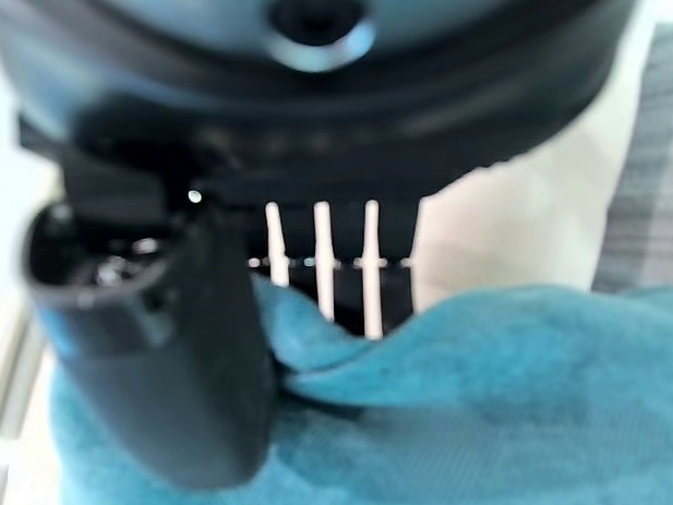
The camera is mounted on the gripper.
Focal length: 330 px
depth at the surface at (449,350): 86 millimeters.
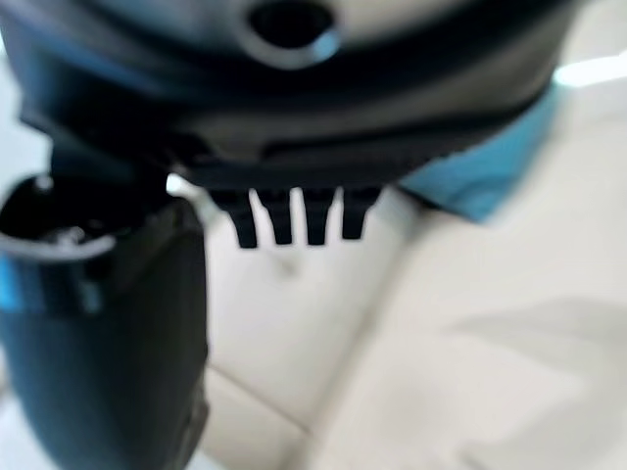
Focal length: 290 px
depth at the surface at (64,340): 58 millimeters.
